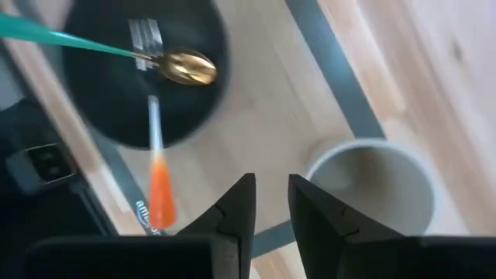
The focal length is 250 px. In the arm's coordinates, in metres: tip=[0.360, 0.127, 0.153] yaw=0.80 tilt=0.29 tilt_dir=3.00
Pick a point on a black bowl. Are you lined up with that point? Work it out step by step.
Black bowl: at (111, 87)
Where the gripper would land: (285, 141)
Offset right in the picture ≈ -0.166 m
Offset up in the picture ≈ 0.052 m
Picture right, in the arm's axes = (cos(yaw), sin(yaw)) = (cos(0.80), sin(0.80)) = (0.697, 0.717)
Picture up, in the arm's axes = (-sin(yaw), cos(yaw)) = (-0.717, 0.697)
Move = offset right × picture right + offset up × picture up = -0.166 × (0.697, 0.717) + 0.052 × (-0.717, 0.697) = (-0.153, -0.083) m
Target = tip + move = (0.360, 0.127) + (-0.153, -0.083) = (0.207, 0.044) m
Distance to move = √((-0.153)² + (-0.083)²) = 0.174 m
Lined up (within 0.02 m)? 0.174 ≥ 0.02, so no
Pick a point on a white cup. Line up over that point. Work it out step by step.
White cup: at (373, 173)
Where the gripper would land: (285, 141)
Offset right in the picture ≈ 0.089 m
Offset up in the picture ≈ -0.032 m
Picture right, in the arm's axes = (cos(yaw), sin(yaw)) = (cos(0.80), sin(0.80)) = (0.697, 0.717)
Picture up, in the arm's axes = (-sin(yaw), cos(yaw)) = (-0.717, 0.697)
Move = offset right × picture right + offset up × picture up = 0.089 × (0.697, 0.717) + (-0.032) × (-0.717, 0.697) = (0.085, 0.042) m
Target = tip + move = (0.360, 0.127) + (0.085, 0.042) = (0.445, 0.169) m
Distance to move = √(0.085² + 0.042²) = 0.095 m
Lined up before the move (within 0.02 m)? 0.095 ≥ 0.02, so no
